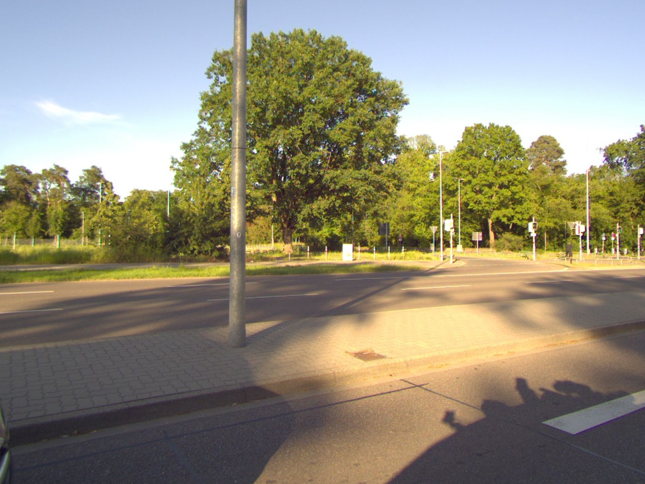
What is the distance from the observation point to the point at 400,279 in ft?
50.9

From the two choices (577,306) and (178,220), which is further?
(178,220)

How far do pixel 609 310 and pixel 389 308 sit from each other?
407 cm

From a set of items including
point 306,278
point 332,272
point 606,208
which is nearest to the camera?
point 306,278

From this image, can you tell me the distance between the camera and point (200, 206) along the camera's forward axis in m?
27.1

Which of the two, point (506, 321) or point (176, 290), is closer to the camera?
point (506, 321)

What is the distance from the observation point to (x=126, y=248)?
24145mm

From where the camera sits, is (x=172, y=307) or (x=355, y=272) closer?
(x=172, y=307)

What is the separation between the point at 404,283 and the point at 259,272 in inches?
248

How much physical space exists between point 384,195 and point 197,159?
17.4 m

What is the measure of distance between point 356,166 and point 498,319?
105 ft

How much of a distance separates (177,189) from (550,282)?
31.6 meters

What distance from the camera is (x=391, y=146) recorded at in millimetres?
42305

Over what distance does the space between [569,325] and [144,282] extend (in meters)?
10.6

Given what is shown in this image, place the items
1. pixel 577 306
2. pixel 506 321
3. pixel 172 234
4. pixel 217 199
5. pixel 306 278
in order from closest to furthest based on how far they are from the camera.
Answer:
pixel 506 321, pixel 577 306, pixel 306 278, pixel 172 234, pixel 217 199

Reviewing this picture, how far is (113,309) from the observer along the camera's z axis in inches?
322

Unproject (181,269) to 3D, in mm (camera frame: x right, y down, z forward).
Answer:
(-5391, 1014, 17102)

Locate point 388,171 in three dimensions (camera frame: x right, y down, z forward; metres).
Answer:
(5.61, -5.81, 40.18)

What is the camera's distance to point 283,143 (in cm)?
3837

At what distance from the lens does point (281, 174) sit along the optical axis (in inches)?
1844

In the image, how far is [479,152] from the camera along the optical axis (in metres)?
78.2

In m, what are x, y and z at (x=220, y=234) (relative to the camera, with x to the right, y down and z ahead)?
(-5.98, -0.42, 26.29)

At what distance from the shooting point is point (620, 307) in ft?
31.1
